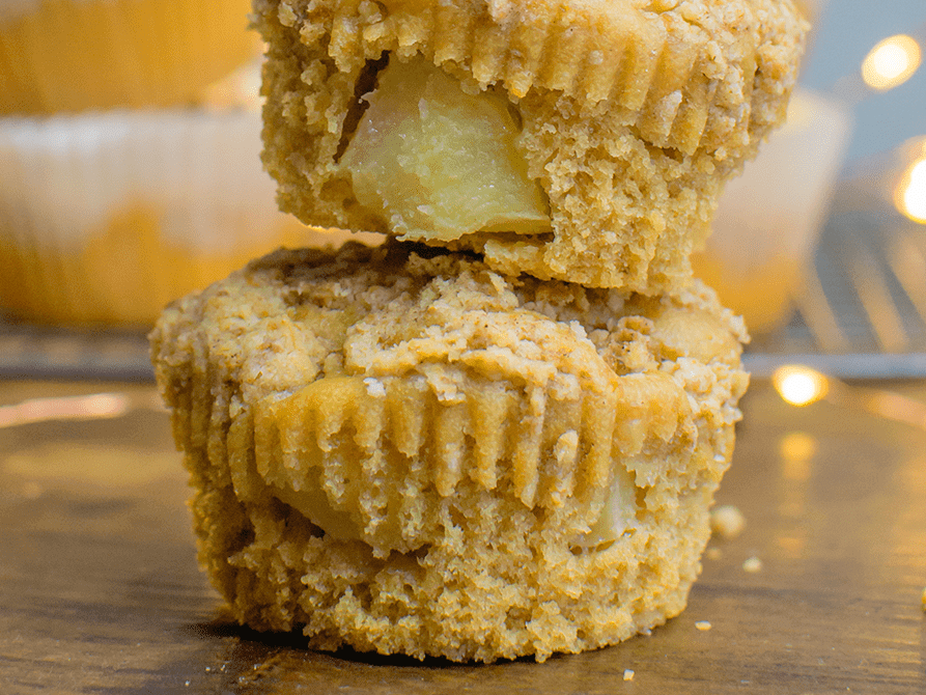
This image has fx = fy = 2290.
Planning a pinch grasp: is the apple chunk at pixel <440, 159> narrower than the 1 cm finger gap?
no
